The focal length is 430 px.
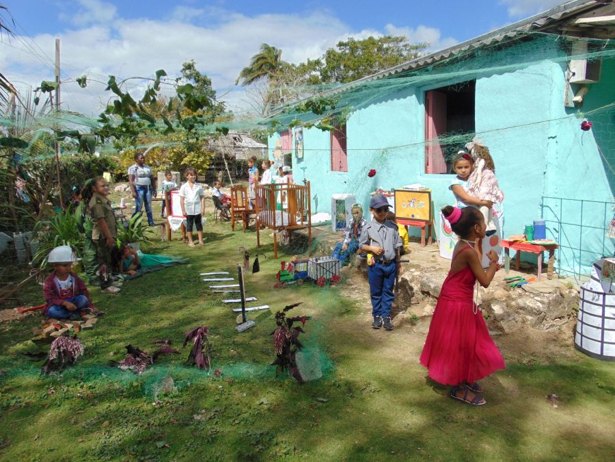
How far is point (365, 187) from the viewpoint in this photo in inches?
355

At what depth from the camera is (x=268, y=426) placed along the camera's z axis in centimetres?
301

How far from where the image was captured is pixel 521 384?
11.5 feet

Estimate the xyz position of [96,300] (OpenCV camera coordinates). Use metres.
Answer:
(-3.02, 0.98, 6.09)

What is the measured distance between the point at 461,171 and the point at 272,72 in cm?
2971

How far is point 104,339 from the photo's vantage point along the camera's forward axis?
467 centimetres

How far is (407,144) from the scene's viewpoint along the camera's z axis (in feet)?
25.3

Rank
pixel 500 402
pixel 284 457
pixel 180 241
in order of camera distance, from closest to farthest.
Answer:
pixel 284 457 → pixel 500 402 → pixel 180 241

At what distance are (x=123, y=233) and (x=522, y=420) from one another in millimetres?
7316

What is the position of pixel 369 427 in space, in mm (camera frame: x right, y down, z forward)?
(432, 1370, 2980)

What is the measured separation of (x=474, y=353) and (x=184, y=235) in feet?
26.5

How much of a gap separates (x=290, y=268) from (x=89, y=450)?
400 centimetres

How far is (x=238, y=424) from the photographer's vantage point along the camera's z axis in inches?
120

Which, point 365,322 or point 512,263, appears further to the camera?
point 512,263

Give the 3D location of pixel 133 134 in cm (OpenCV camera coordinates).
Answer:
(-197, -109, 482)

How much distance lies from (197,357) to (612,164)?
18.4ft

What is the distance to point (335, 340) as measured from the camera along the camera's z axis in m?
4.45

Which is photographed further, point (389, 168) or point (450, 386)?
point (389, 168)

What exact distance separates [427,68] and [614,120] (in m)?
2.78

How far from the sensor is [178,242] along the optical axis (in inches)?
392

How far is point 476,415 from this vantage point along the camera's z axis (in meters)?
3.08

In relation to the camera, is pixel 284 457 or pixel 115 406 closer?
pixel 284 457

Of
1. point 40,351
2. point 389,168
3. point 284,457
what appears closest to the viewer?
point 284,457
